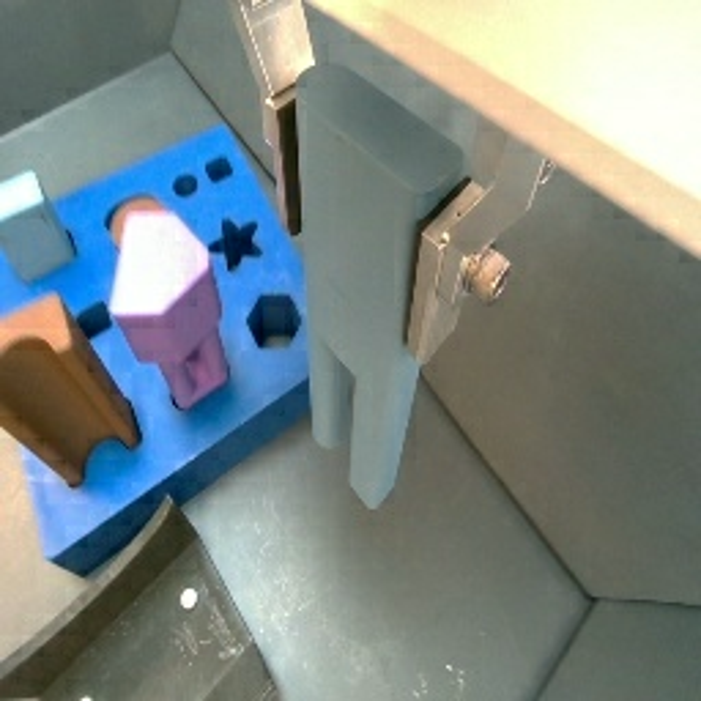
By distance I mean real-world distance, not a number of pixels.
### How much distance lies between point (x=58, y=78) and point (x=275, y=436), point to point?
405 mm

### Would you say point (x=236, y=277) is behind point (x=190, y=570), depth-wise, from the camera's view?
Yep.

### Guess how far point (x=338, y=83) is from the lens.
The depth is 121 mm.

### How far is point (x=349, y=365) away from point (x=338, y=83)?
78 mm

